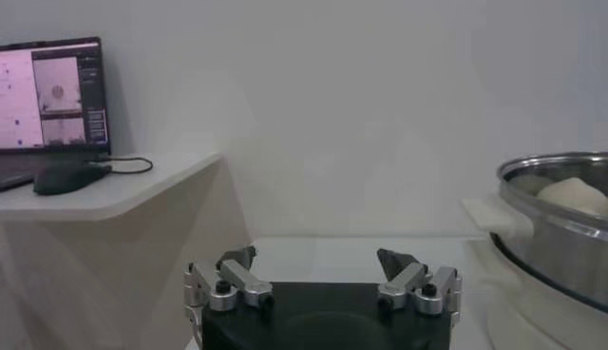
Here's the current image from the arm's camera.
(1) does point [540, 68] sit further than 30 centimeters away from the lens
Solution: Yep.
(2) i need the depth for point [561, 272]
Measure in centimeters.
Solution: 26.8 centimeters.
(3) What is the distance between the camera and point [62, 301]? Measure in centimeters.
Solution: 89.4 centimeters.
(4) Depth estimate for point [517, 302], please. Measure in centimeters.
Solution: 32.4 centimeters.
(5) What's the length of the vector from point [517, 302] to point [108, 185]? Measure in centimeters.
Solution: 54.9 centimeters.
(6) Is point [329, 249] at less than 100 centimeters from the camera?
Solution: Yep.
